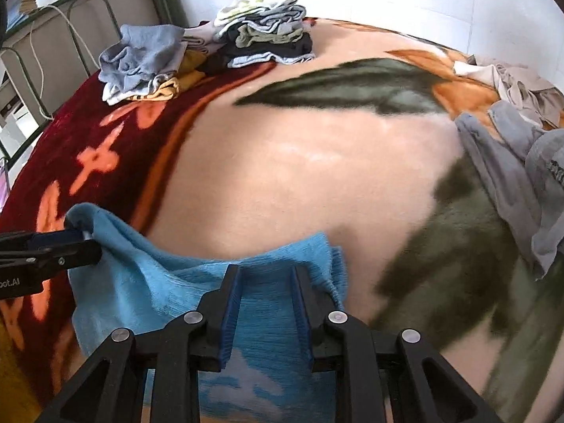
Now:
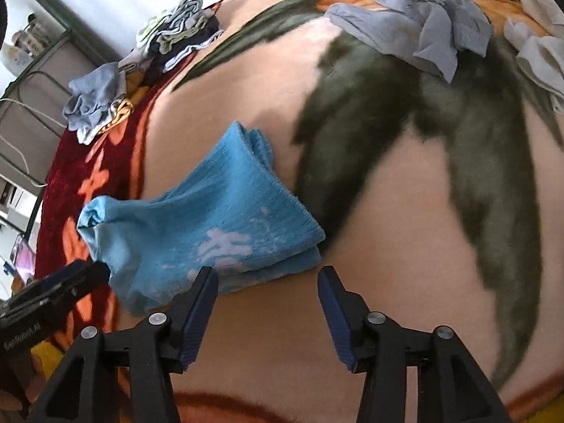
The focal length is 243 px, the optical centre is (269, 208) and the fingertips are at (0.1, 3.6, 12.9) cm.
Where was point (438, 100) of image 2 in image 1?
[518, 294]
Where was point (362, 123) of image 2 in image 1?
[453, 297]
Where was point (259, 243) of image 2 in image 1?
[293, 409]
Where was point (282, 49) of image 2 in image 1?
[396, 138]
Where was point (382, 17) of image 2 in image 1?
[511, 164]
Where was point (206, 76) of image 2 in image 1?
[288, 113]
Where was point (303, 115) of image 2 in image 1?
[402, 257]
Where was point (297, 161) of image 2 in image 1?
[372, 317]
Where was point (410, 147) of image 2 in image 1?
[477, 342]
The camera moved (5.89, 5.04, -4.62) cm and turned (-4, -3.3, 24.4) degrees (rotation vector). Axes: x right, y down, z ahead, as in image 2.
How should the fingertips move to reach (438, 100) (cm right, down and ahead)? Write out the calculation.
Same point in image 1: (518, 294)
Lens distortion: too large to triangulate
Estimated depth ≈ 12.1 cm
Right of the camera ≈ 11.3 cm
Down from the camera ≈ -7.2 cm
From the fingertips = (right, down, depth) − fingertips = (11.3, -7.2, 12.1) − (0.1, 3.6, 12.9) = (11.2, -10.8, -0.8) cm
If I closed now, would that point be between the fingertips? no
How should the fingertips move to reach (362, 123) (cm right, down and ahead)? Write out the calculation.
Same point in image 1: (453, 297)
Lens distortion: too large to triangulate
Estimated depth ≈ 14.1 cm
Right of the camera ≈ 6.0 cm
Down from the camera ≈ -5.5 cm
From the fingertips = (right, down, depth) − fingertips = (6.0, -5.5, 14.1) − (0.1, 3.6, 12.9) = (5.9, -9.1, 1.2) cm
If I closed now, would that point be between the fingertips? no
